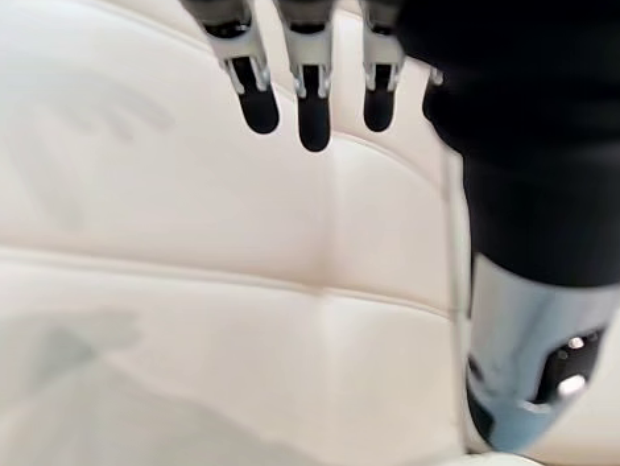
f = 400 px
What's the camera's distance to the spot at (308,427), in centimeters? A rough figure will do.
35 cm.

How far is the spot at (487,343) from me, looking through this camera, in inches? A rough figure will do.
4 in.

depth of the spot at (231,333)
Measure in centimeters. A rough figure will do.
32 cm.

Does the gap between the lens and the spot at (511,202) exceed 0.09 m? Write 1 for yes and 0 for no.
0

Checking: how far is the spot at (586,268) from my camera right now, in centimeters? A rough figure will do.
7 cm.

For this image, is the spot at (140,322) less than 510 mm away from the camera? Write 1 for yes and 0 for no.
1

